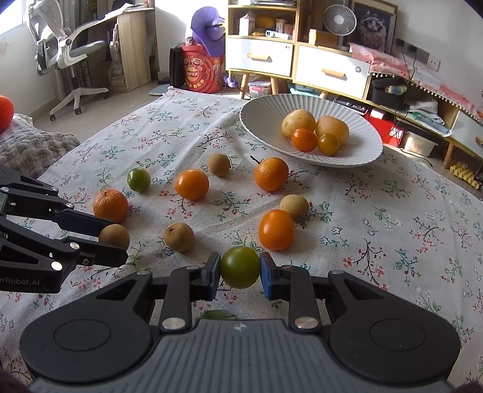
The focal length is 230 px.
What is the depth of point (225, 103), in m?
0.402
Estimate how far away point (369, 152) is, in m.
0.255
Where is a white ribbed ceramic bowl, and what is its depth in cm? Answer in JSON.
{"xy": [272, 109], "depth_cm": 33.6}
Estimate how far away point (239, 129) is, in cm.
33.3
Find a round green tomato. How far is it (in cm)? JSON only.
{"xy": [240, 267], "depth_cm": 12.9}
